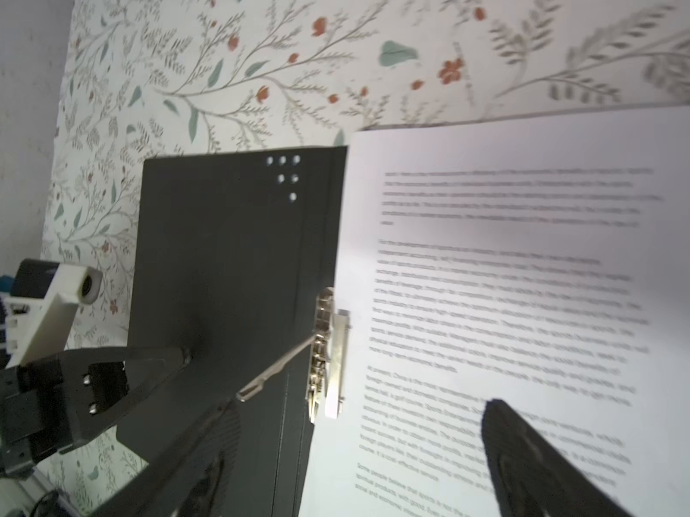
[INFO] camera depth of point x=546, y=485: 6 centimeters
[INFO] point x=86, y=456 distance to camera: 39 centimeters
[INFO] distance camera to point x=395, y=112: 21 centimeters
